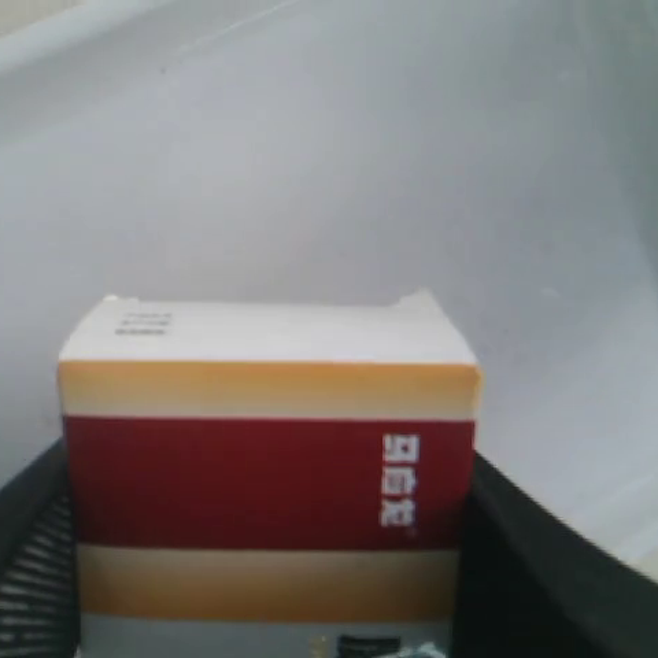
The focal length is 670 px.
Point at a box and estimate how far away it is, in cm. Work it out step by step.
Pixel: (272, 458)
Opposite edges: (71, 479), (469, 474)
Span in pixels = sqrt((469 - 71)^2 + (479 - 474)^2) = 398 px
True span ≈ 5.6 cm
Depth = focal length * true span / span in pixels = 670 * 5.6 / 398 = 9.4 cm
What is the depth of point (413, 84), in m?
0.173
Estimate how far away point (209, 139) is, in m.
0.165
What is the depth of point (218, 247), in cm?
16.9
